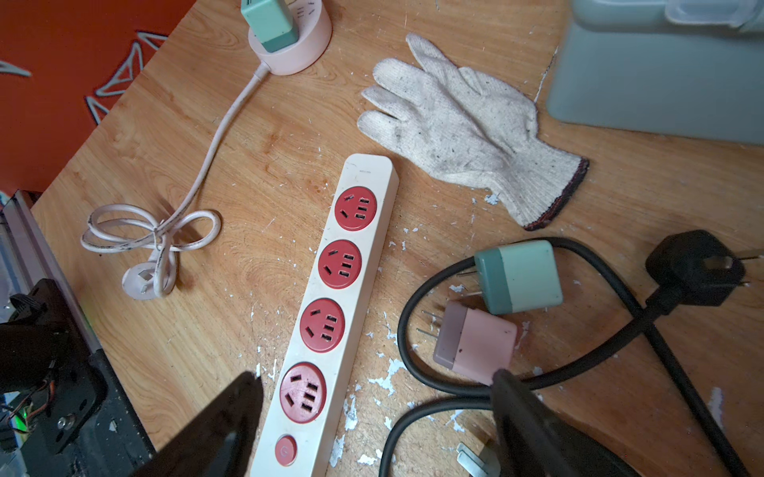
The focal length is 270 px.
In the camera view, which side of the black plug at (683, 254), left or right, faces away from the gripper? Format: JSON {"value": "right"}
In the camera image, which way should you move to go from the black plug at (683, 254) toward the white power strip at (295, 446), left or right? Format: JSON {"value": "left"}
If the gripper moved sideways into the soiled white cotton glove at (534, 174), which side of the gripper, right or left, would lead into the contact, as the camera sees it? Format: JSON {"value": "right"}
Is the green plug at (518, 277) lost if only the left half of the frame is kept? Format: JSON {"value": "yes"}
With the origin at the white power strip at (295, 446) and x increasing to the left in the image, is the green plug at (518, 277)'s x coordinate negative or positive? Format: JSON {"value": "negative"}
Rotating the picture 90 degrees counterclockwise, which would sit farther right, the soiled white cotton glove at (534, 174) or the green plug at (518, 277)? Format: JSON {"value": "the green plug"}
